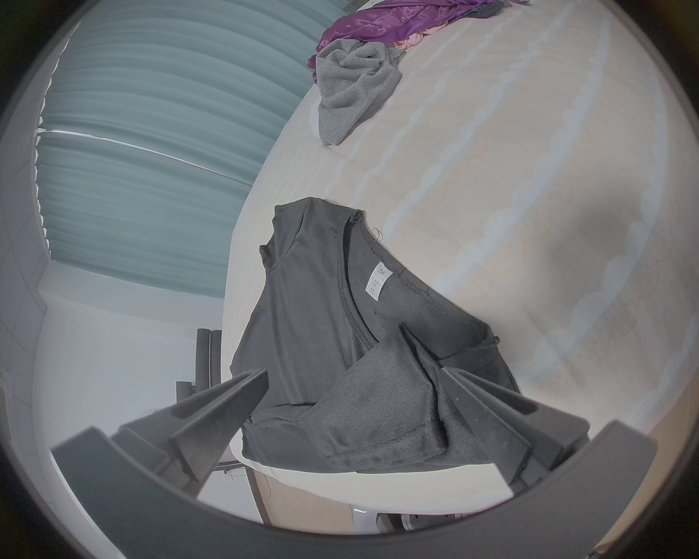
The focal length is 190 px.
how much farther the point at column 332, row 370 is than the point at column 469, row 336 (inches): 3.4
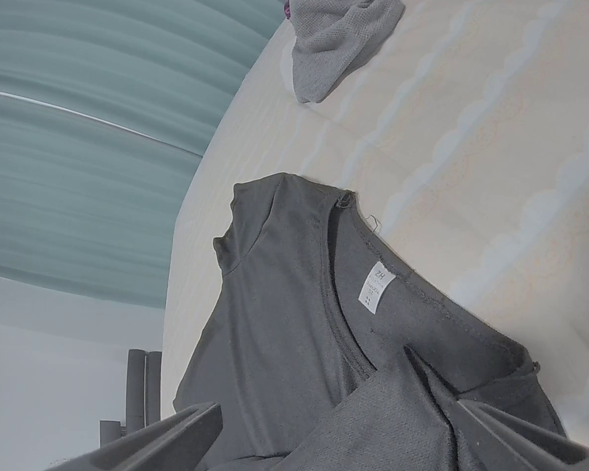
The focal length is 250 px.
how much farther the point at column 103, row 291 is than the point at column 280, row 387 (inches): 73.5
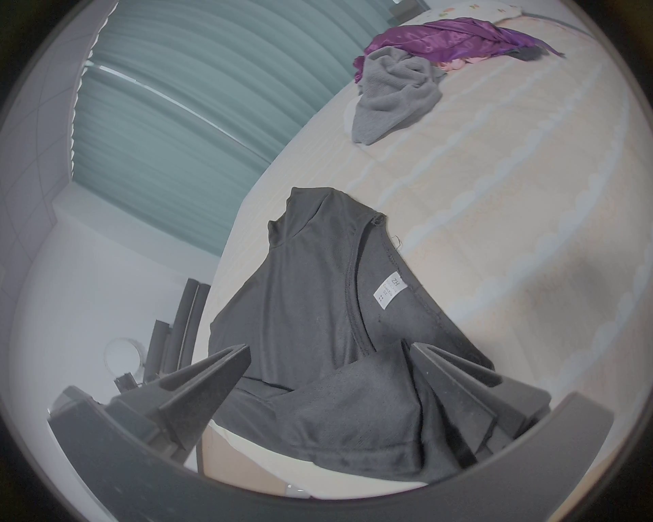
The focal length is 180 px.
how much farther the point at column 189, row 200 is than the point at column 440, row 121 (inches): 55.6
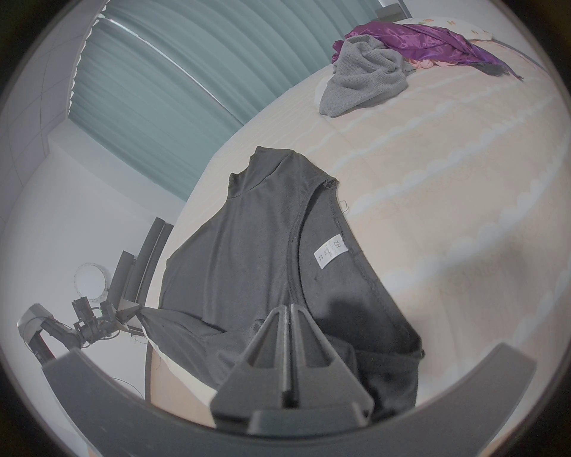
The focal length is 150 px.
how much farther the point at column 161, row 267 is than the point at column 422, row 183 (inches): 19.1
